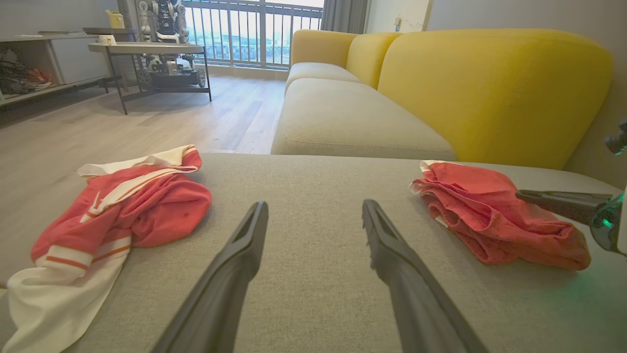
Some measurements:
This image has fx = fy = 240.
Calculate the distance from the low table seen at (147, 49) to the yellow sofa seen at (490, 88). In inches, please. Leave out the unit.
84.1
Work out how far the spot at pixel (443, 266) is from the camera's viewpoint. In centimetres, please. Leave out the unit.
26.0
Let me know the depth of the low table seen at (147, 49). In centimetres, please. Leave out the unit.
169.8
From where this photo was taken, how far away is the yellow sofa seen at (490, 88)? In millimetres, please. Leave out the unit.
662
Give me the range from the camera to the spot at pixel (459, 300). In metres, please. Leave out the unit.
0.230
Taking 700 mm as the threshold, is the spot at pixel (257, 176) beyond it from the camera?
No
